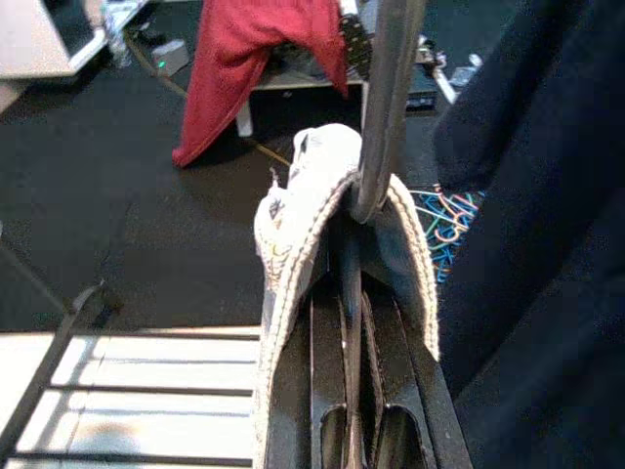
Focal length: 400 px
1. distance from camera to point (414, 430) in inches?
2.5 in
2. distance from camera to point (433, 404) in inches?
2.6 in
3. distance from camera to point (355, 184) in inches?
2.8 in
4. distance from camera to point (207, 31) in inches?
44.1 in
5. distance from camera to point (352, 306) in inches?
3.1 in
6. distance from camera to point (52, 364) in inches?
29.7 in
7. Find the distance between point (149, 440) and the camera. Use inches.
30.0 in
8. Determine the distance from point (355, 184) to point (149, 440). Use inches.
34.2 in
